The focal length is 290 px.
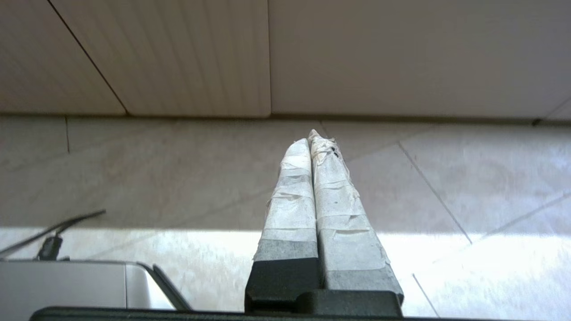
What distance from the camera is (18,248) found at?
2.279ft

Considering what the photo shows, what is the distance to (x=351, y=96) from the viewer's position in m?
0.800

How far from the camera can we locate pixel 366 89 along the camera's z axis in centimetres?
77.9

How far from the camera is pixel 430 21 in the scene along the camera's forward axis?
60.1 cm

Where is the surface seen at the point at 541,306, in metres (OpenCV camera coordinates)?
(0.594, 0.335, 0.659)

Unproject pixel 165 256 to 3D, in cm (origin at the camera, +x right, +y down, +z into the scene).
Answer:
(-29.5, 22.8, 69.3)

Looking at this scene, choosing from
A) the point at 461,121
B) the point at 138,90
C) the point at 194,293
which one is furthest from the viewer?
the point at 461,121

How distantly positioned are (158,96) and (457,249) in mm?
887

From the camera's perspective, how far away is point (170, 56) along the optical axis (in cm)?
66.1

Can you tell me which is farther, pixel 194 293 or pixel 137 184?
pixel 137 184

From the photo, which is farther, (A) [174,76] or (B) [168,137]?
(B) [168,137]

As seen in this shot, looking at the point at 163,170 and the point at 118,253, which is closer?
the point at 118,253

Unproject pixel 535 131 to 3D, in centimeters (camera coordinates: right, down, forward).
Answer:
(81.0, -10.1, 91.8)

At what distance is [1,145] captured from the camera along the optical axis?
2.760 feet

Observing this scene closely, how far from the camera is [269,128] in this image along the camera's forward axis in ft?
2.952

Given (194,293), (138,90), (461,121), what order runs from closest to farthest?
(194,293), (138,90), (461,121)

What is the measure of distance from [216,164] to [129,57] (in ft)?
1.123

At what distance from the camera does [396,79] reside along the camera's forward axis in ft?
2.447

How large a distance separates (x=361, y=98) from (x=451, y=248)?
0.460 metres

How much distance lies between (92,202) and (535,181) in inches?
49.23

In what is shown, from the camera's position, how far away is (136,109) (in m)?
0.830

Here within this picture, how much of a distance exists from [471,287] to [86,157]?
1087 millimetres

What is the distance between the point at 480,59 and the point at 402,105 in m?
0.216
